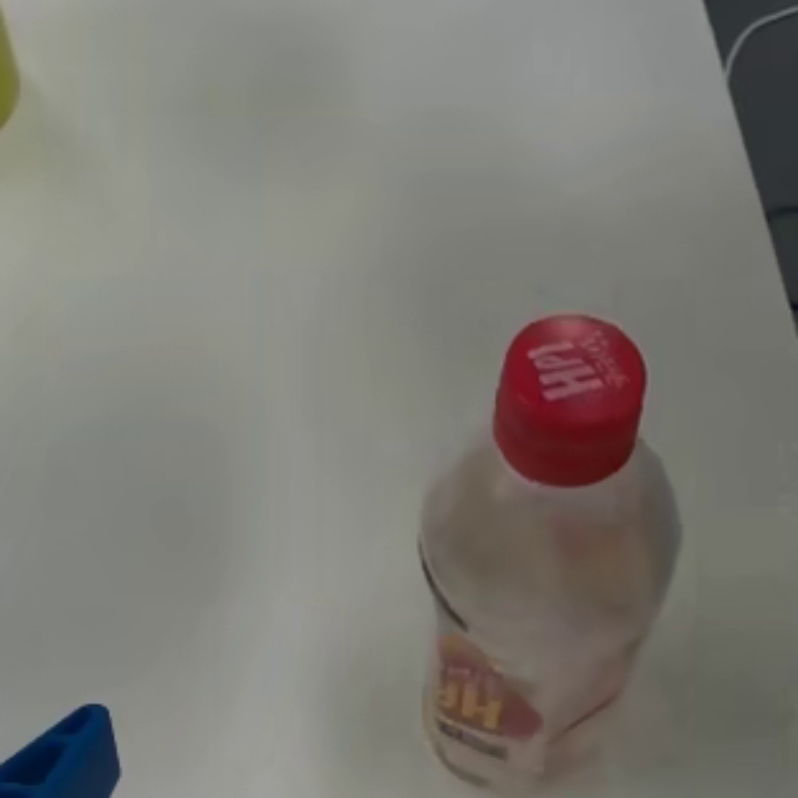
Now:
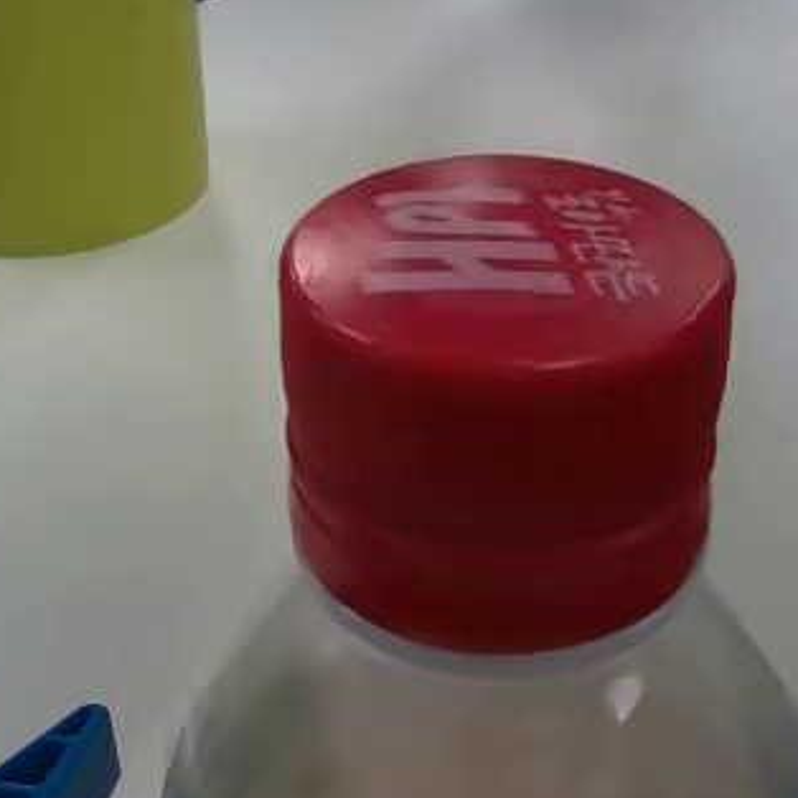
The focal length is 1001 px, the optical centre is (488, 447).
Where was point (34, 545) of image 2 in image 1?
[52, 443]
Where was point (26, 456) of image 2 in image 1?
[1, 374]
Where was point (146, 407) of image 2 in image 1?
[77, 311]
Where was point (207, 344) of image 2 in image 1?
[97, 242]
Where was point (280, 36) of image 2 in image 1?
out of view
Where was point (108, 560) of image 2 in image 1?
[116, 441]
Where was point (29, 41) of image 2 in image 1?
out of view
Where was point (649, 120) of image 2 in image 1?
out of view
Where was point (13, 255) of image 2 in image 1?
out of view
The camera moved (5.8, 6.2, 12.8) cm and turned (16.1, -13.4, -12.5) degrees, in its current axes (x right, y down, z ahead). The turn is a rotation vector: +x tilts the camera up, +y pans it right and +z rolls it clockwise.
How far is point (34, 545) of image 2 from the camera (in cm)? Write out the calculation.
Same point in image 1: (52, 443)
Lens distortion: small
Without the rotation = (52, 443) rotated by (-16.1, 13.4, 12.5) degrees = (282, 653)
Parallax in x = 282 − 34 = 248 px
Pixels from centre = 282 − 488 = -206 px
Depth = (focal length × move right − pixels from centre × move ahead) / parallax = (1001 × 5.8 − (-206) × 12.8) / 248 = (5805.8 − (-2636.8)) / 248 = 8442.6 / 248 = 34.0 cm
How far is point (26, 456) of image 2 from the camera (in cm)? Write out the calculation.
Same point in image 1: (1, 374)
Lens distortion: small
Without the rotation = (1, 374) rotated by (-16.1, 13.4, 12.5) degrees = (258, 579)
Parallax in x = 258 − 26 = 232 px
Pixels from centre = 258 − 488 = -230 px
Depth = (focal length × move right − pixels from centre × move ahead) / parallax = (1001 × 5.8 − (-230) × 12.8) / 232 = (5805.8 − (-2944)) / 232 = 8749.8 / 232 = 37.7 cm
